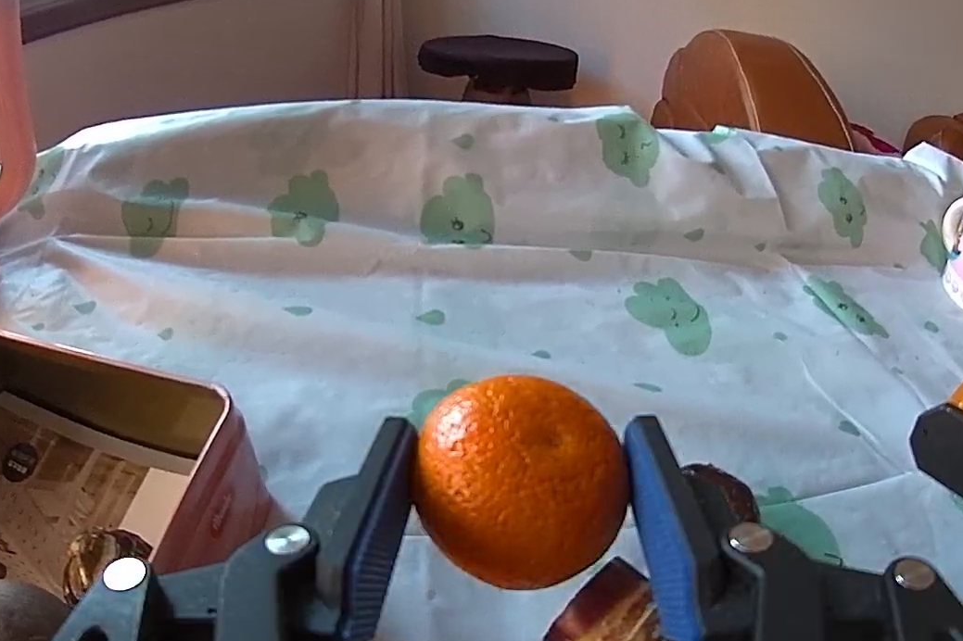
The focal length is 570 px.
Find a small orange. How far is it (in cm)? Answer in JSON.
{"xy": [523, 471], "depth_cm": 9.9}
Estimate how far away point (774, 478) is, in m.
0.200
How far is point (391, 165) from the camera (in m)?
0.336
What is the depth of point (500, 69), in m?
1.881
